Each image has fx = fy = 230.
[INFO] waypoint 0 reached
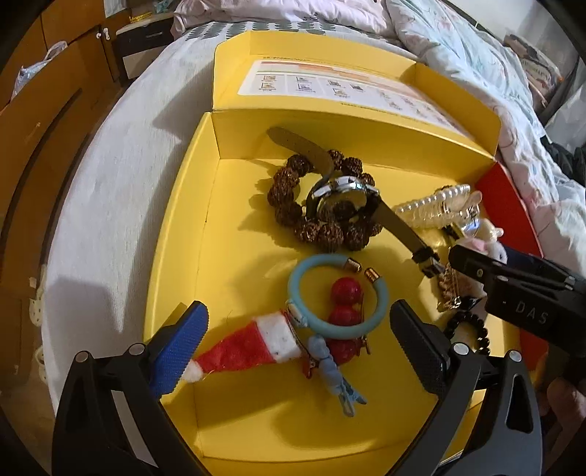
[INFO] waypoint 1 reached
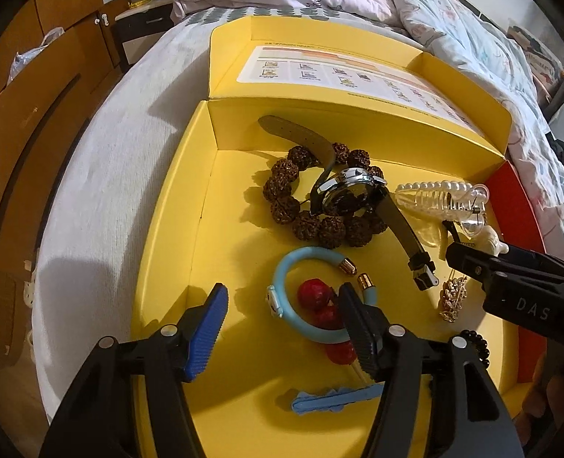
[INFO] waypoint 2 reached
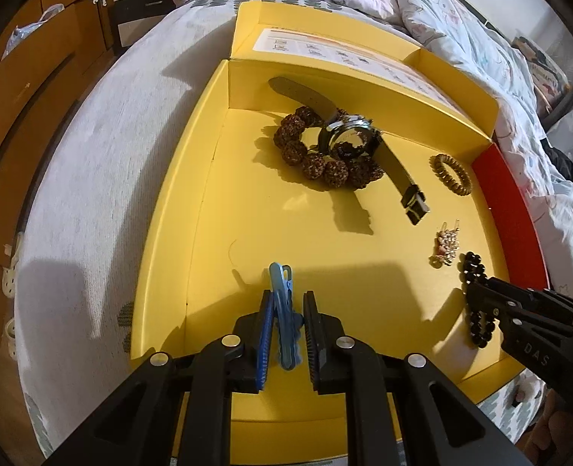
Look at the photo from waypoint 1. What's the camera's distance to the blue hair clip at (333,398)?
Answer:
4 in.
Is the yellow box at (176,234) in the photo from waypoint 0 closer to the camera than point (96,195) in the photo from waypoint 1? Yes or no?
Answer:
Yes.
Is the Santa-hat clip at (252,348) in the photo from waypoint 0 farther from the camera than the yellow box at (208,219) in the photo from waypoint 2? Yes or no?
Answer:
No.
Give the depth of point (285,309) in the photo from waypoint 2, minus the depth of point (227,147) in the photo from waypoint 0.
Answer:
-3 in.
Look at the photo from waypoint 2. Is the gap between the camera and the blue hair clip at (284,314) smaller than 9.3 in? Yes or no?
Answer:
Yes.
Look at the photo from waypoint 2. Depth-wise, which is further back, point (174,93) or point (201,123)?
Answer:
Point (174,93).
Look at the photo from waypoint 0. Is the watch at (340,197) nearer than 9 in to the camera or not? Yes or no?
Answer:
Yes.
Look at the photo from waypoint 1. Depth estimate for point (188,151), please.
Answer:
5 in.
